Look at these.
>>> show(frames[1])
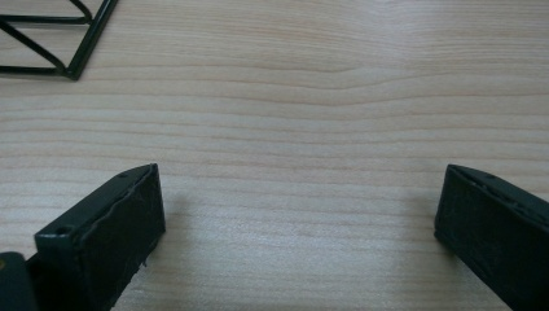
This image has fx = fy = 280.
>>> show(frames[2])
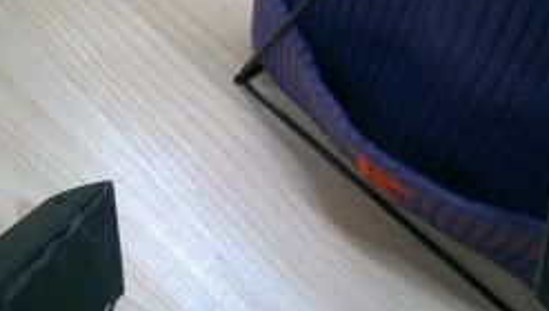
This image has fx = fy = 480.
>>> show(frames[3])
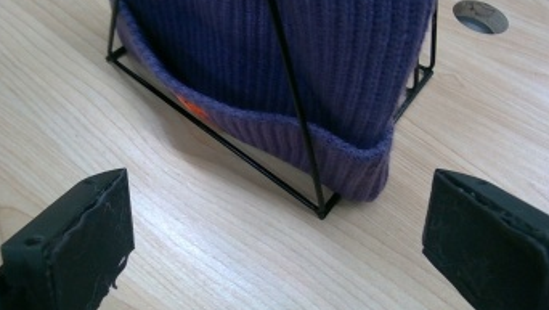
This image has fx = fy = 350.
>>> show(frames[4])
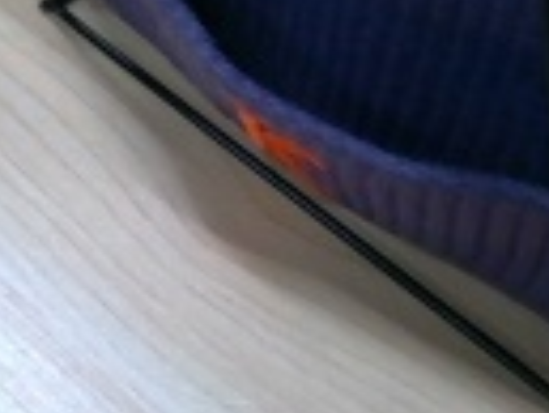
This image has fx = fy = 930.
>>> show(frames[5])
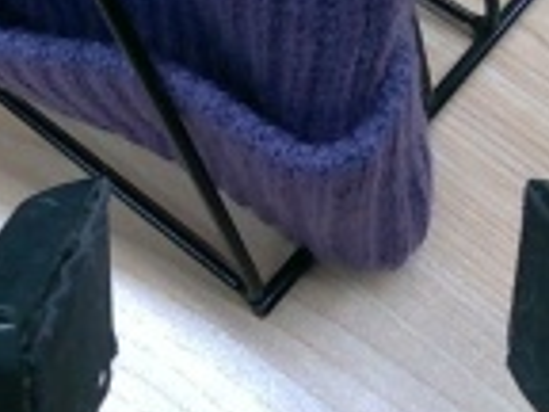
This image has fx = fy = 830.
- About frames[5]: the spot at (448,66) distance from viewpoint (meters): 0.21
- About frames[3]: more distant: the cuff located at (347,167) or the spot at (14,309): cuff located at (347,167)
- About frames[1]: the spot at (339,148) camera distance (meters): 0.11
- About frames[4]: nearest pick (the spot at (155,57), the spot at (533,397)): spot at (533,397)
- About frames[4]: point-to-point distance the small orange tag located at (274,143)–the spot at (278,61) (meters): 0.03
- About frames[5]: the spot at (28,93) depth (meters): 0.16
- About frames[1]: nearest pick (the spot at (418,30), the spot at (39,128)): spot at (39,128)
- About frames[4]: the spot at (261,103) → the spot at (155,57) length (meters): 0.08
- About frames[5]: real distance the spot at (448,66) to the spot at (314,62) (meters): 0.11
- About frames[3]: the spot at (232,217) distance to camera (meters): 0.20
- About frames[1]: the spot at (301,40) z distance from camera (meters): 0.13
